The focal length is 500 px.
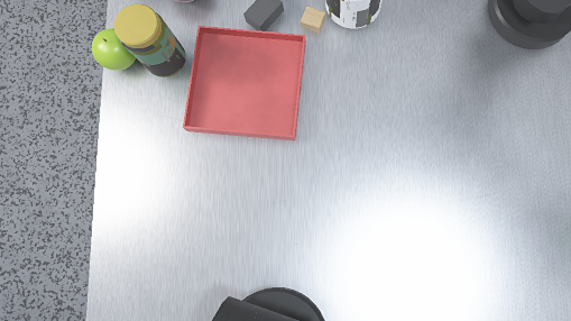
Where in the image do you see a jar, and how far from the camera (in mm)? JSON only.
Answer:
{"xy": [149, 39], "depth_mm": 658}

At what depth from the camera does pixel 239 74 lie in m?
0.759

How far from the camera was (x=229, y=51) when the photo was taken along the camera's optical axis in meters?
0.768

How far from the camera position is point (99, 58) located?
0.739 m

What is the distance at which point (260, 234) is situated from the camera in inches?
28.15

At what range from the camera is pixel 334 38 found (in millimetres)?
759

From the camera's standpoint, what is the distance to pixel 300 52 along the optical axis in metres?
0.757

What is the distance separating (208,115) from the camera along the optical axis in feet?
2.466

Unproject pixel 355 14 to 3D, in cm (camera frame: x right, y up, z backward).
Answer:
(10.0, 21.0, -70.6)

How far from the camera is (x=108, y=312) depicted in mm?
716

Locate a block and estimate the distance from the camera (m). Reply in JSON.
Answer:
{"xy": [313, 19], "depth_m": 0.747}
